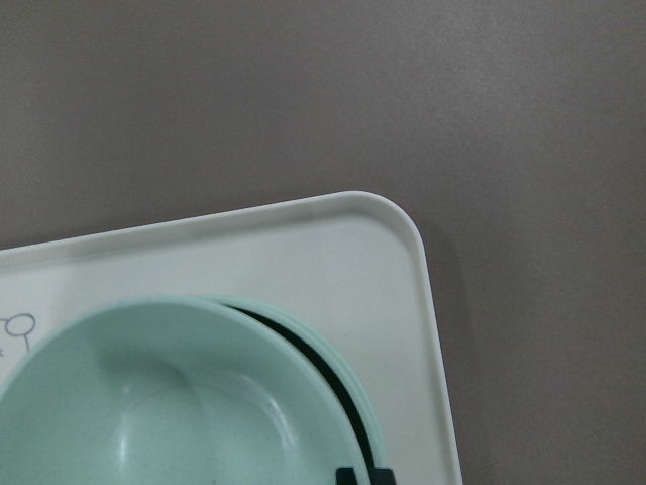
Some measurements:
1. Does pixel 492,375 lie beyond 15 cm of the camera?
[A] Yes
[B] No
A
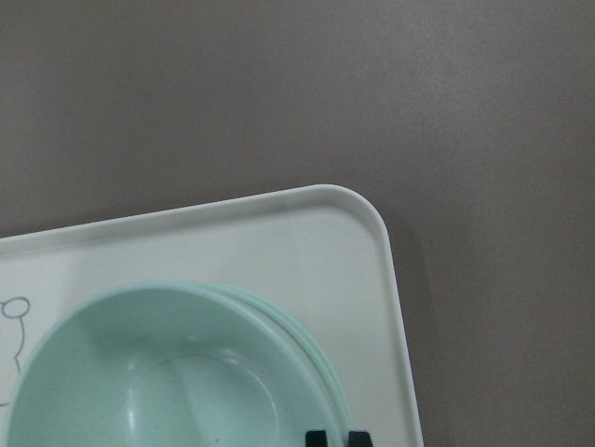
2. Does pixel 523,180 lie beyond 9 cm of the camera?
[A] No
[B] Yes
B
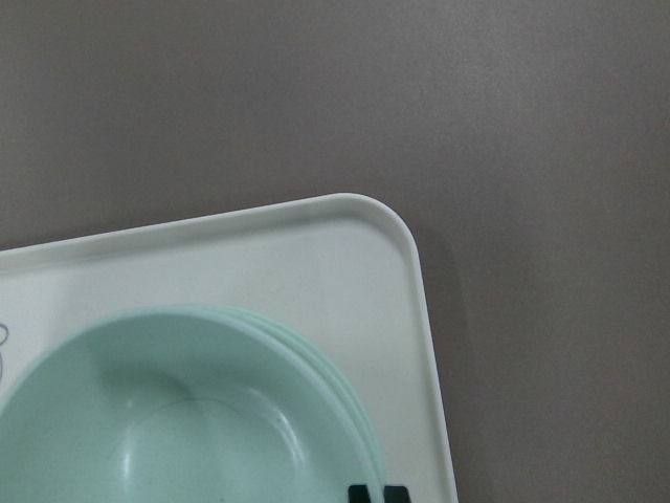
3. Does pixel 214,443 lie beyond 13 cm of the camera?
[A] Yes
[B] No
A
